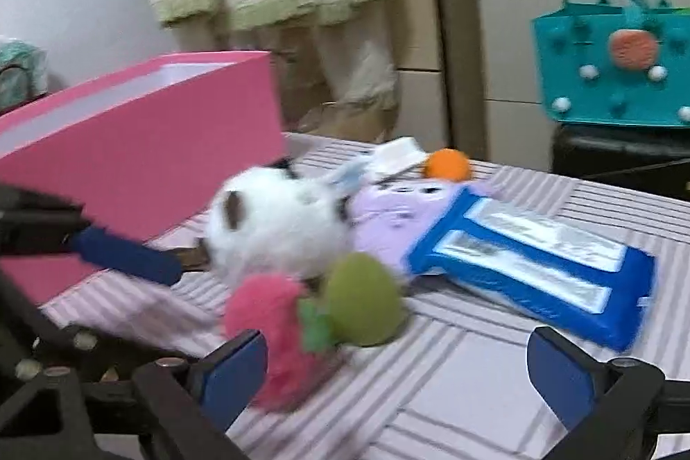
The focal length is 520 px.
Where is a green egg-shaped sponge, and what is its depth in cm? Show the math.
Position in the image: (362, 299)
Endpoints: (343, 257), (381, 343)
Size in pixels = sqrt((381 - 343)^2 + (343 - 257)^2) = 94 px
Actual size ≈ 4.7 cm
Distance from the camera = focal length * actual size / size in pixels = 520 * 4.7 / 94 = 26.0 cm
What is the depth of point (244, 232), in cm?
25.5
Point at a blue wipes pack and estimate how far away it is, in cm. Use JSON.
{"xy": [578, 280], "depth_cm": 25.4}
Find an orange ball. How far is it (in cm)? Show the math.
Position in the image: (443, 164)
Endpoints: (426, 161), (470, 167)
Size in pixels = sqrt((470 - 426)^2 + (167 - 161)^2) = 44 px
Actual size ≈ 3.1 cm
Distance from the camera = focal length * actual size / size in pixels = 520 * 3.1 / 44 = 36.6 cm
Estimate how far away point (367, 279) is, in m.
0.24
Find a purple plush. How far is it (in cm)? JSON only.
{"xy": [393, 214], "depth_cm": 30.2}
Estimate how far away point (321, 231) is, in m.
0.27
